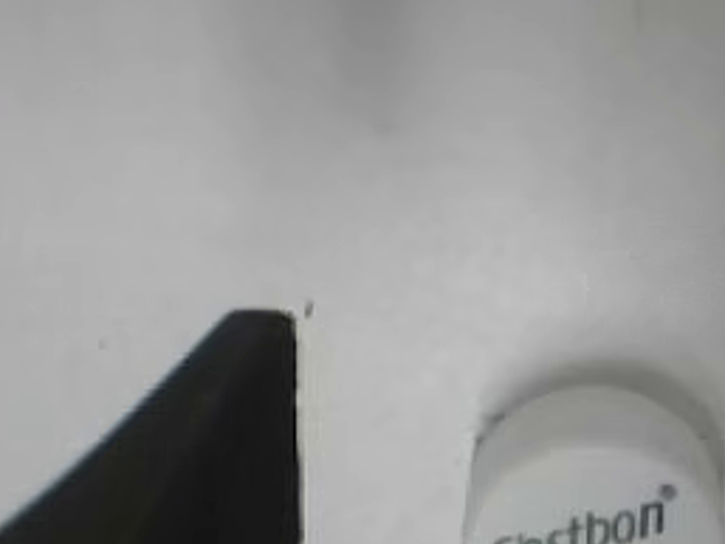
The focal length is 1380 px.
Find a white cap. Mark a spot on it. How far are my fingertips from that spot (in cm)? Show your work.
Where the fingertips would meet: at (543, 407), depth ≈ 12.1 cm
White cap: at (596, 522), depth ≈ 15.4 cm
Ahead = object depth - fingertip depth = 15.4 - 12.1 = 3.3 cm
Right of the fingertips ≈ 0.6 cm
Down from the fingertips ≈ 1.9 cm
Straight-line distance = √(ahead² + right² + down²) = √(3.3² + 0.6² + 1.9²) = 3.9 cm
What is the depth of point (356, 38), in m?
0.15
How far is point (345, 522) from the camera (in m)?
0.17
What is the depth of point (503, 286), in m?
0.15
